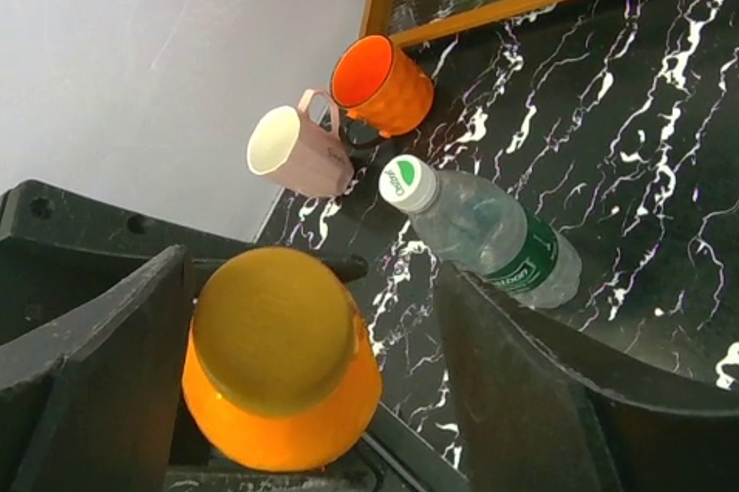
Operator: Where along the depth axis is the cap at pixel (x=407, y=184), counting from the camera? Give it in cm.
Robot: roughly 36.3 centimetres
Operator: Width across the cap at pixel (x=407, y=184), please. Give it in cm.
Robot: roughly 3.5 centimetres
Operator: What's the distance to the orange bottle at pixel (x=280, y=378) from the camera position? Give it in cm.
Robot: roughly 14.0 centimetres
